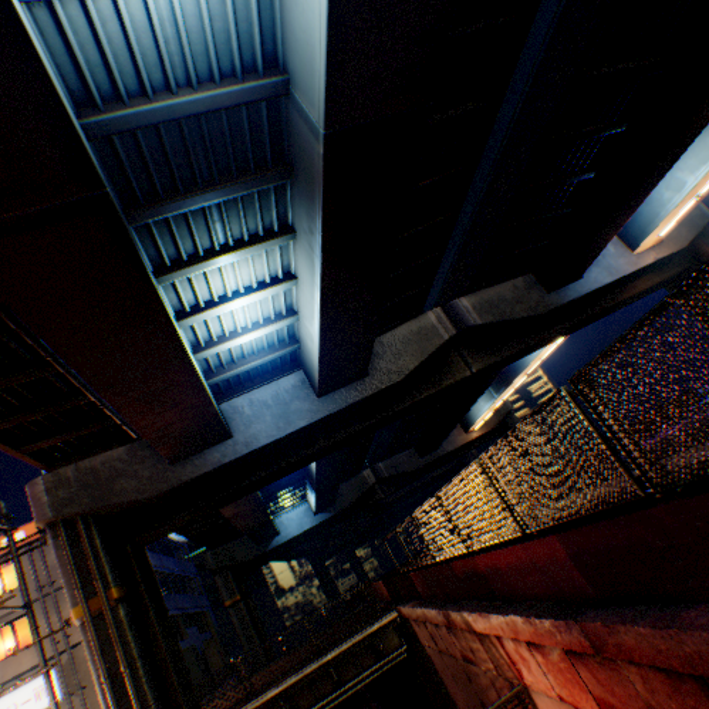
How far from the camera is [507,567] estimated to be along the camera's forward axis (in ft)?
22.2

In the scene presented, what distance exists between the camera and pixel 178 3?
6.63 metres

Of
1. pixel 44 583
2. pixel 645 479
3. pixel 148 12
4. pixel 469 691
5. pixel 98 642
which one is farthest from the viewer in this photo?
pixel 44 583

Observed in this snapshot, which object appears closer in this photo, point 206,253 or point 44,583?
point 206,253

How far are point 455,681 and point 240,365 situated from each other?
11.6 meters

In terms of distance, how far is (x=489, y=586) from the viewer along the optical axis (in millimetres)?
7741

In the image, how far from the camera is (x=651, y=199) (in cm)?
1991

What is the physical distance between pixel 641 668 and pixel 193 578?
42.0 metres

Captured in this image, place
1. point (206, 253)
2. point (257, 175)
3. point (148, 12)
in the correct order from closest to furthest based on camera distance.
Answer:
point (148, 12) < point (257, 175) < point (206, 253)

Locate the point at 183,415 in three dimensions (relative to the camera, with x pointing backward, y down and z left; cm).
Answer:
(-1291, 178, 479)

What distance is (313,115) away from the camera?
7664 millimetres

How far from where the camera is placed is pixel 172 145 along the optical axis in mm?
8305

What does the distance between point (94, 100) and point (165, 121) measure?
37.5 inches

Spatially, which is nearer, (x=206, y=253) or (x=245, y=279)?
(x=206, y=253)

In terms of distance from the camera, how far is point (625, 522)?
13.3 ft

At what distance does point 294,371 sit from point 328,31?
11889 mm

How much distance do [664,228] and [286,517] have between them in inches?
1333

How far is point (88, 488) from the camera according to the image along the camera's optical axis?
14522 millimetres

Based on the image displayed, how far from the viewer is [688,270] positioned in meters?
23.8

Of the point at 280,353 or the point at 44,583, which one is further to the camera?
the point at 44,583

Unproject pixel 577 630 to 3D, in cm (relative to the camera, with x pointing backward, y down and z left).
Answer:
(-484, 313, -253)

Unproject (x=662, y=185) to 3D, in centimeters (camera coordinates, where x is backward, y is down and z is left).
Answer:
(-1929, -703, -1300)

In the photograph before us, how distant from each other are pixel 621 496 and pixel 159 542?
38617 mm
